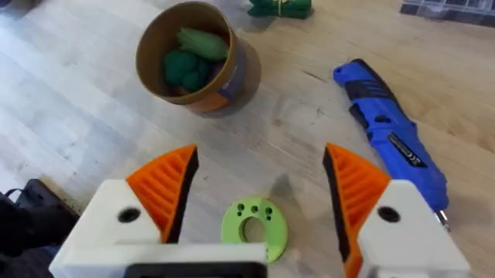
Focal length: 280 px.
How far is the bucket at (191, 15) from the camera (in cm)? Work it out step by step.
Actual size ~ 14.8 cm
Edge pixels: (142, 37), (244, 72)
Apparent size = sqrt((244 - 142)**2 + (72 - 37)**2) = 108 px
Depth = focal length * actual size / apparent size = 280 * 14.8 / 108 = 38.4 cm
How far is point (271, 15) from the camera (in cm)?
44.1
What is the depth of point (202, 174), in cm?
42.3
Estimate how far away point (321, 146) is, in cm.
38.1
